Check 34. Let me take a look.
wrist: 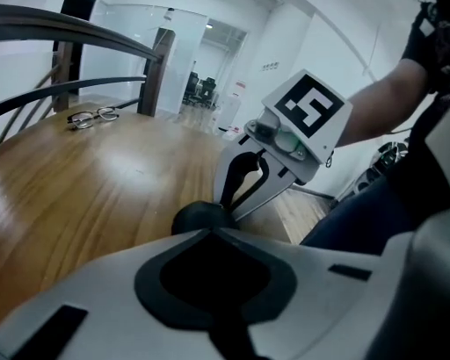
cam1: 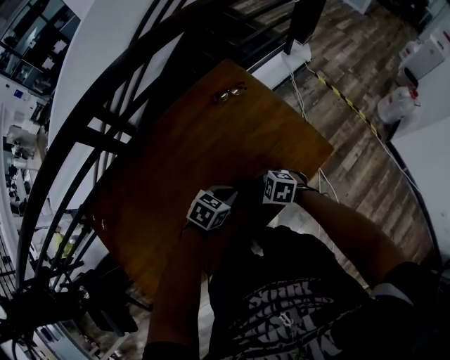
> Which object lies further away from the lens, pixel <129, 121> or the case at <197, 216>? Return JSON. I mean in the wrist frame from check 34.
{"estimate": "pixel <129, 121>"}
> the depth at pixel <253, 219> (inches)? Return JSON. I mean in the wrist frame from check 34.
{"estimate_in": 8.6}
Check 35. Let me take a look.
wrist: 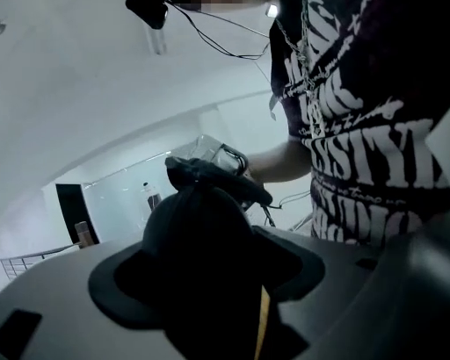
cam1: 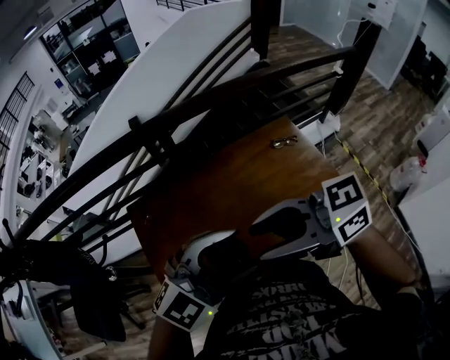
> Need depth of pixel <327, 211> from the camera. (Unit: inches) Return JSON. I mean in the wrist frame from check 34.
{"estimate_in": 84.0}
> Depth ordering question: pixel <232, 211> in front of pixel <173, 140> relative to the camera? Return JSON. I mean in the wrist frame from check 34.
{"estimate": true}
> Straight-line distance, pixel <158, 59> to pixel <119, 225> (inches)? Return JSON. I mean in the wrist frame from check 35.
{"estimate_in": 161.5}
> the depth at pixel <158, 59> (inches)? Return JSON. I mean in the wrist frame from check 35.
{"estimate_in": 56.7}
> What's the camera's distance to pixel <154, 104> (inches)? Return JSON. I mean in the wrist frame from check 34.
{"estimate_in": 45.4}
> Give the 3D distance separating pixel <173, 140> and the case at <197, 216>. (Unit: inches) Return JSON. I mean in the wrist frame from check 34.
{"estimate_in": 9.7}
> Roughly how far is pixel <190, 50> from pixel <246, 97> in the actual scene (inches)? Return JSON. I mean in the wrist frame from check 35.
{"estimate_in": 50.6}
